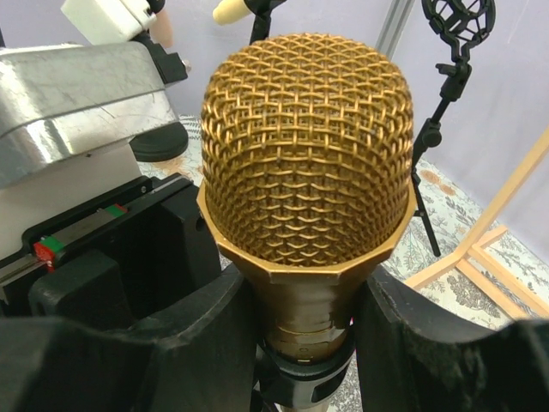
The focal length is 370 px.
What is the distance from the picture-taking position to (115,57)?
98 millimetres

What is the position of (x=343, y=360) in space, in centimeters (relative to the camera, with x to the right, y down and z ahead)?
(2.4, 5.3, 12.5)

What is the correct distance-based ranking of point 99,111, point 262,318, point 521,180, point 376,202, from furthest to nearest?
point 521,180
point 262,318
point 99,111
point 376,202

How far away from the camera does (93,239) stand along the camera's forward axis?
0.124 meters

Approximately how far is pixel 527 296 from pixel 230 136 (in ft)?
1.549

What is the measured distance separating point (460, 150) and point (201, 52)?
489 mm

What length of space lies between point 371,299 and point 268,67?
59 mm

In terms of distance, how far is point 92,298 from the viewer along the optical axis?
0.115m

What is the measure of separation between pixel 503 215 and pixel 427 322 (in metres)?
0.650

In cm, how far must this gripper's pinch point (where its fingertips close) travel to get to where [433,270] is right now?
34.9

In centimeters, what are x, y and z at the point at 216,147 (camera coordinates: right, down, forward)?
(-1.1, -1.1, 7.3)

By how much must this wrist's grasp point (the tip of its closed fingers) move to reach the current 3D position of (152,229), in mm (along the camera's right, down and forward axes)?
(-59, -11, 0)

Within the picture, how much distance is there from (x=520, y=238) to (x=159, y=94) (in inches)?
26.04

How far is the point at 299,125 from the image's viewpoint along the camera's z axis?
65mm

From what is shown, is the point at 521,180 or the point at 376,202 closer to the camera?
the point at 376,202

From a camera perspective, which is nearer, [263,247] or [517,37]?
[263,247]

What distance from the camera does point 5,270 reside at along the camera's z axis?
0.382 feet

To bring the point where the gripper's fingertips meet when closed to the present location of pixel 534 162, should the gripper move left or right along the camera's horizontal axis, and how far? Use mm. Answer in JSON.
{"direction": "right", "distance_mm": 263}

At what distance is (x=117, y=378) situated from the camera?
0.045 m

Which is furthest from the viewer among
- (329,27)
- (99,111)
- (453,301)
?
(329,27)

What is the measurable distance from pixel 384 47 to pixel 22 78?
0.787 m

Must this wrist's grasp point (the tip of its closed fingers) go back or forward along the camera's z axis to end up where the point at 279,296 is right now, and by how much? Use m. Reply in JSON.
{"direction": "back", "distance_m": 0.059}

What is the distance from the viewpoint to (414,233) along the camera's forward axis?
521 millimetres

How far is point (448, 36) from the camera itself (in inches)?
15.36

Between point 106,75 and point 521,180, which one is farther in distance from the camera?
point 521,180

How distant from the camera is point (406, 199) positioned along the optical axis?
0.079 m

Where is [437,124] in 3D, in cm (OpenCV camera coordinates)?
(19.6, -9.8, 42.9)
